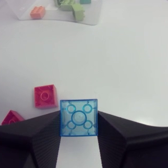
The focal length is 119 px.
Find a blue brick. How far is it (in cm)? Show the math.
Position in the image: (79, 118)
Edges: (79, 99), (79, 136)
Span in the image = 136 - 99 = 37 px
True span: about 3.1 cm
Depth = focal length * true span / span in the image = 119 * 3.1 / 37 = 10.0 cm
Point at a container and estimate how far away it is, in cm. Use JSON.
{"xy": [20, 15], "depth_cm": 27.2}
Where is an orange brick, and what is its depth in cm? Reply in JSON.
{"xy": [38, 11], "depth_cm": 24.7}
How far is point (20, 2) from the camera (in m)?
0.247
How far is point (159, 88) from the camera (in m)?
0.190
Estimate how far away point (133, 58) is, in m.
0.214
